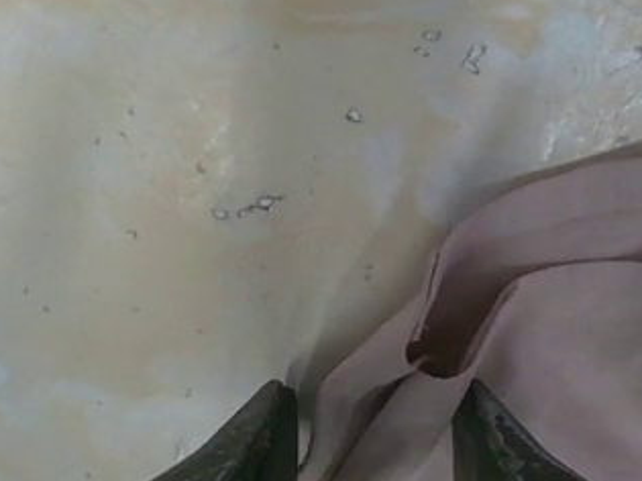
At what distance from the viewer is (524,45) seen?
122mm

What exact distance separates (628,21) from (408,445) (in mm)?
76

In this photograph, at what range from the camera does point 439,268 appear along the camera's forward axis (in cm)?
13.5

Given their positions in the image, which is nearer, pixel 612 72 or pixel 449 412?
pixel 612 72

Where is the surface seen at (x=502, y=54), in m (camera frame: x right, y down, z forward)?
(0.026, -0.026, 0.123)

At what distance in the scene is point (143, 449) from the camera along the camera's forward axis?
0.161 metres

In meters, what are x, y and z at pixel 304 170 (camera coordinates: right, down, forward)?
(-0.002, -0.010, 0.134)

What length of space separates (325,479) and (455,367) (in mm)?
32

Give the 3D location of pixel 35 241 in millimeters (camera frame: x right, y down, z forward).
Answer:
(-45, 0, 143)

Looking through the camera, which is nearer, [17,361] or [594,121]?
[594,121]

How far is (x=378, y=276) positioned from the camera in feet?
0.461

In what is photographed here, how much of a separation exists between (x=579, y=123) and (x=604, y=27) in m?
0.014

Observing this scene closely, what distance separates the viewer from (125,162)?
0.136 meters

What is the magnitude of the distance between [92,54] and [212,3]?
19 millimetres

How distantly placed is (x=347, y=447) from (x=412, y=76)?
6.5 cm

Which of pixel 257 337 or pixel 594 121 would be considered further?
pixel 257 337

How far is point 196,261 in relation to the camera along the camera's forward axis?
0.142 meters

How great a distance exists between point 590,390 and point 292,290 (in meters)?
0.052

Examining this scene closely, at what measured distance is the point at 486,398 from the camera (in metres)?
0.131

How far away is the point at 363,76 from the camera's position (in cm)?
12.6

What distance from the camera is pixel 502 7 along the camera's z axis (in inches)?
4.73
